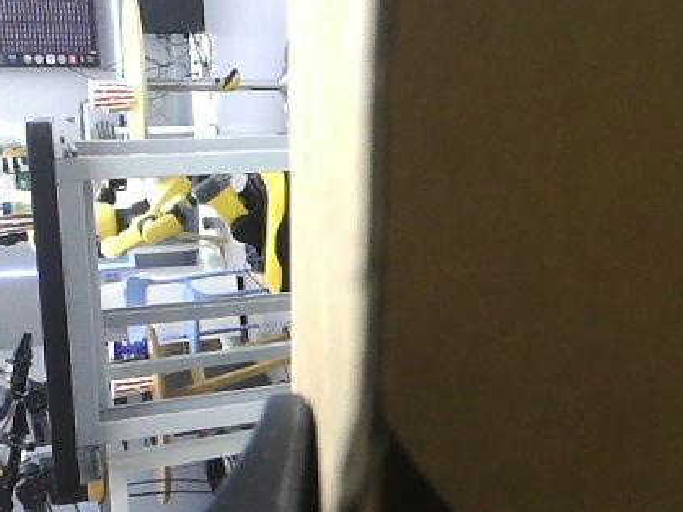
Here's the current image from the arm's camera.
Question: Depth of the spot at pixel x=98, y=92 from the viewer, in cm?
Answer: 377.5 centimeters or so.

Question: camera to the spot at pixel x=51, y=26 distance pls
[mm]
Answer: Depth: 4901 millimeters.

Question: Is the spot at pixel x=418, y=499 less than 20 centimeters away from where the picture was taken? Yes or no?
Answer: yes

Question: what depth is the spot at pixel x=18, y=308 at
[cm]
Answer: Roughly 507.7 centimeters.

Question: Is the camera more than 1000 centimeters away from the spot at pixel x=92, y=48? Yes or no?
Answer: no

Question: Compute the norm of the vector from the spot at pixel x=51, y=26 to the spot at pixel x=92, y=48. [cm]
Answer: ~26.3 centimeters

